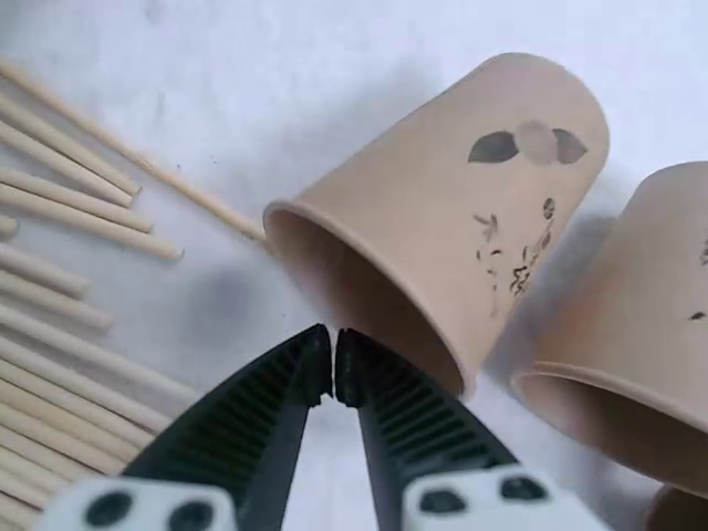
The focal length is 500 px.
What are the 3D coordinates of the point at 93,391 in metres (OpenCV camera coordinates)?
(-0.089, 0.041, 0.164)

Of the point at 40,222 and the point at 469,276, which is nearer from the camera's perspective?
the point at 469,276

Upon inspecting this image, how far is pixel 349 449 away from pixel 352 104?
0.423 feet

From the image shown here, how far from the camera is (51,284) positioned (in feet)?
0.550

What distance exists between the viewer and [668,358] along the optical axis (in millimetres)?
122

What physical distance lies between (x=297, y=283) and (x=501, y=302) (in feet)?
0.257

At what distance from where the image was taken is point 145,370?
6.66 inches

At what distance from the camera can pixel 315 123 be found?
7.48 inches

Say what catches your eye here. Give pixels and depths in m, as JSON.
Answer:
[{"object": "paper cup", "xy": [465, 209], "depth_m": 0.126}]

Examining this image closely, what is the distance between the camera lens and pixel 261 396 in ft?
0.342

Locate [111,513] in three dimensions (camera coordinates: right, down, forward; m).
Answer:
(-0.036, 0.035, 0.071)

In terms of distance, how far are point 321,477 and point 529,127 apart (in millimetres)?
134

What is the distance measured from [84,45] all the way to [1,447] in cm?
13.9

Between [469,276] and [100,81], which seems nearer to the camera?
[469,276]

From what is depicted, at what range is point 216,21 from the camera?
0.188 meters

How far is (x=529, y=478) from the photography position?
78 millimetres

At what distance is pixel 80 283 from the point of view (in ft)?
0.555
